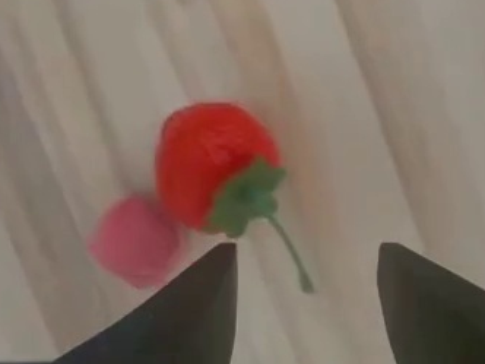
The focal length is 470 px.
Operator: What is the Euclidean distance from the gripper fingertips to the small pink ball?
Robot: 74 millimetres
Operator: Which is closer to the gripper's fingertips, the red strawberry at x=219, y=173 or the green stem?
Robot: the red strawberry
